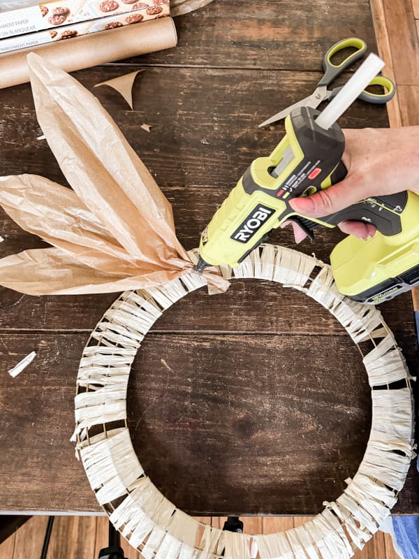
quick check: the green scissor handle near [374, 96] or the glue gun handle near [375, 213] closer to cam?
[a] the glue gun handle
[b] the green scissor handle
a
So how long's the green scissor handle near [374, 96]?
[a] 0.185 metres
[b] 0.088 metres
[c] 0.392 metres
b
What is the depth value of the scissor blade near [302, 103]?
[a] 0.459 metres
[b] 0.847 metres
b
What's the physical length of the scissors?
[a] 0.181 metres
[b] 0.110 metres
a
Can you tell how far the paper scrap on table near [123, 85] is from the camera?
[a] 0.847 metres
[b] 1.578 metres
a
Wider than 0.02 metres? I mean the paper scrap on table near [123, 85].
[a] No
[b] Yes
b
